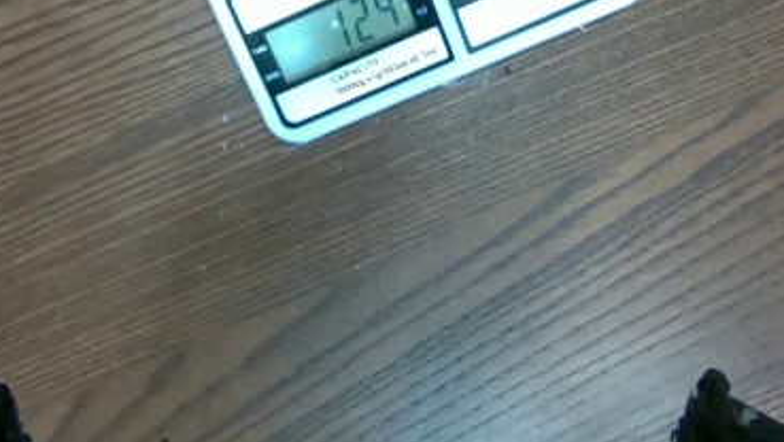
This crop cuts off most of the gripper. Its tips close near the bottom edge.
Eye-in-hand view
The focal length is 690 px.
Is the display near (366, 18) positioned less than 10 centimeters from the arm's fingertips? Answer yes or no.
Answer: No.
